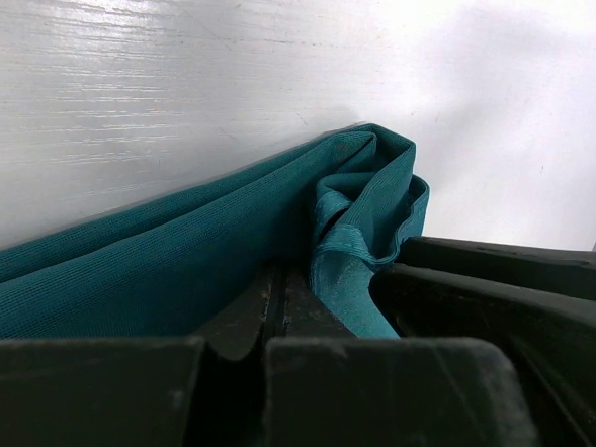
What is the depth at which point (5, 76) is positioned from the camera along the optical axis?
8.3 cm

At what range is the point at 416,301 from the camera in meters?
0.10

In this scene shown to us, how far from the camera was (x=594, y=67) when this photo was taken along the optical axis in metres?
0.30

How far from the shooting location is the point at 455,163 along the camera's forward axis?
216 millimetres

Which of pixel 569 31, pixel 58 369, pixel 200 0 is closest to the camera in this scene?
pixel 58 369

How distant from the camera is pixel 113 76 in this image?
9.6cm

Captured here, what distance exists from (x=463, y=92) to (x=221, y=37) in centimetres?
13.6

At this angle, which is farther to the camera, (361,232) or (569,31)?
(569,31)

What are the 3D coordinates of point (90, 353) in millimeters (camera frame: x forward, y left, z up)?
(33, 17, -11)

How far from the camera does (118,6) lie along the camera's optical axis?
0.09 metres

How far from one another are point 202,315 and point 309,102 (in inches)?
3.17

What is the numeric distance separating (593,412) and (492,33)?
0.577ft

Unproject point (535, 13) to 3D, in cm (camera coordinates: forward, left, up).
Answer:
(21.3, -12.9, 11.4)

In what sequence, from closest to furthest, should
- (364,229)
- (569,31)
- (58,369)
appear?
(58,369), (364,229), (569,31)

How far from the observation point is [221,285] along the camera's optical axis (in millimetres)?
132

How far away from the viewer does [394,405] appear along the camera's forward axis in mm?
30

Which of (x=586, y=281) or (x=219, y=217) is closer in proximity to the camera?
(x=586, y=281)

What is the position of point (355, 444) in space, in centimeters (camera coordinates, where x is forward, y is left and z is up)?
(2.9, -0.4, -1.6)

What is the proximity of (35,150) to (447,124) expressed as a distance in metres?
0.17

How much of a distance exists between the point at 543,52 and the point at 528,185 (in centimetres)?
10.2

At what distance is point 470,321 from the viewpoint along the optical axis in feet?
0.31

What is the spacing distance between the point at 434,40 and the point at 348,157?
68mm

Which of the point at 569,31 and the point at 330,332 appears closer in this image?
the point at 330,332
